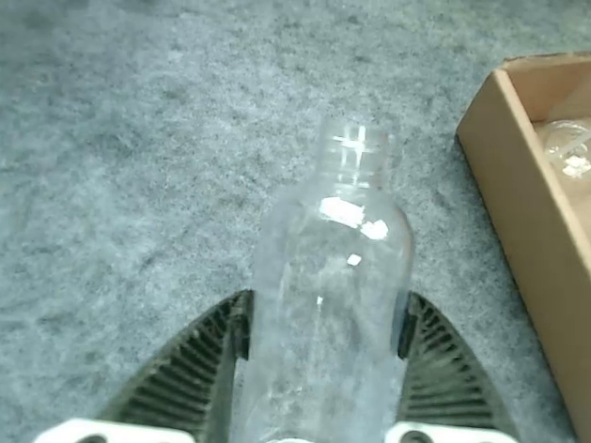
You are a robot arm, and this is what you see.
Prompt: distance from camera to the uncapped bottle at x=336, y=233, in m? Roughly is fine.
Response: 0.12 metres.

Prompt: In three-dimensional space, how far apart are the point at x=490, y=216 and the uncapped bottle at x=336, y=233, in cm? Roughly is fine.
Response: 10 centimetres.

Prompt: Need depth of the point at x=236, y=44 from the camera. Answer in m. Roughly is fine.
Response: 0.22 metres.

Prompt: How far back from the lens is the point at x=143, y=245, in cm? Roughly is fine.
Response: 17 centimetres.

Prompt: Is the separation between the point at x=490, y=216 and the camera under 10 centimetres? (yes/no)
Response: No.

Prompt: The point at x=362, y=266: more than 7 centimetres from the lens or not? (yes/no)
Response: Yes.

